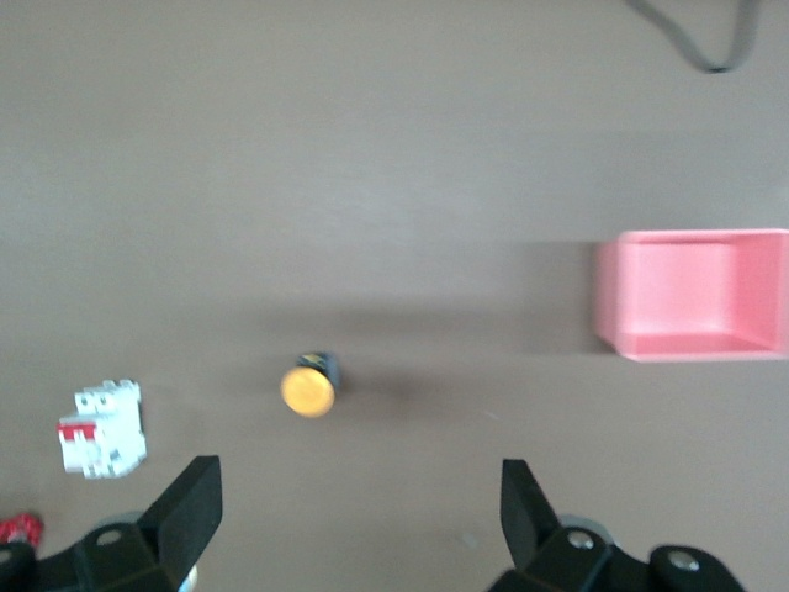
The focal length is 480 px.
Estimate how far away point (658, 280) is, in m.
0.465
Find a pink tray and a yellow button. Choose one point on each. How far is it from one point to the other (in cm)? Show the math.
Pink tray: at (683, 295), depth ~ 46.7 cm
Yellow button: at (308, 391), depth ~ 38.8 cm
Difference across the image ~ 36.3 cm
Depth difference = 46.7 - 38.8 = 7.9 cm
Distance = sqrt(difference across the image**2 + depth difference**2) = sqrt(36.3**2 + 7.9**2) = 37.1 cm
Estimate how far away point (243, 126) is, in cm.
44.9
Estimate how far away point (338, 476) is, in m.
0.480
